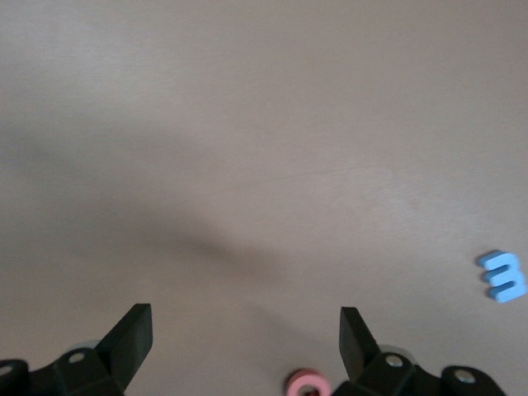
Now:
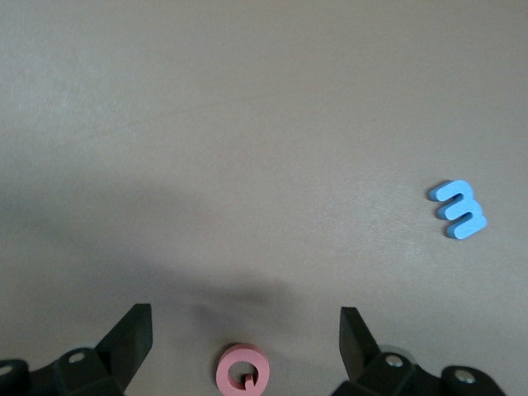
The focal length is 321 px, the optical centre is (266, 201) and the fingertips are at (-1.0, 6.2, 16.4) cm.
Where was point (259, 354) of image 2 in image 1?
[321, 380]
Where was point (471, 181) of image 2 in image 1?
[519, 255]
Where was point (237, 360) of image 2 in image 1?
[304, 384]
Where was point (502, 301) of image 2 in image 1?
out of view
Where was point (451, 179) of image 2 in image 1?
[501, 250]
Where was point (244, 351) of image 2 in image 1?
[310, 377]
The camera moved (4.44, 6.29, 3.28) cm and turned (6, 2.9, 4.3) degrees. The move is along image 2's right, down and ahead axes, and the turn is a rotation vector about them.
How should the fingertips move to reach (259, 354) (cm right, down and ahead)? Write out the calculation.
Match in image 1: (321, 380)
Lens distortion: small
Without the rotation = (321, 380) rotated by (-6, -2.9, -4.3) degrees = (323, 421)
Shift in y = 421 − 354 = 67 px
Pixels from centre = 421 − 201 = 220 px
Depth = (focal length × move down − pixels from centre × move ahead) / shift = (321 × 6.29 − 220 × 3.28) / 67 = (2019.09 − 721.6) / 67 = 1297.49 / 67 = 19.4 cm
Right of the camera = (x − centre x) × depth / focal length = (259 − 266) × 19.4 / 321 = -0.4 cm
Down from the camera = (y − centre y) × depth / focal length = (354 − 201) × 19.4 / 321 = 9.2 cm
From the fingertips = (right, down, depth) − fingertips = (-0.4, 9.2, 19.4) − (-1.0, 6.2, 16.4) = (0.6, 3.0, 3.0) cm
Would closing now pinch that exact spot? no
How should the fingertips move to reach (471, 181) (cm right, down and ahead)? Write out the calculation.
Match in image 1: (519, 255)
Lens distortion: small
Without the rotation = (519, 255) rotated by (-6, -2.9, -4.3) degrees = (503, 269)
Shift in y = 269 − 181 = 88 px
Pixels from centre = 269 − 201 = 68 px
Depth = (focal length × move down − pixels from centre × move ahead) / shift = (321 × 6.29 − 68 × 3.28) / 88 = (2019.09 − 223.04) / 88 = 1796.05 / 88 = 20.4 cm
Right of the camera = (x − centre x) × depth / focal length = (471 − 266) × 20.4 / 321 = 13.0 cm
Down from the camera = (y − centre y) × depth / focal length = (181 − 201) × 20.4 / 321 = -1.3 cm
From the fingertips = (right, down, depth) − fingertips = (13.0, -1.3, 20.4) − (-1.0, 6.2, 16.4) = (14.0, -7.5, 4.0) cm
Would closing now pinch that exact spot? no
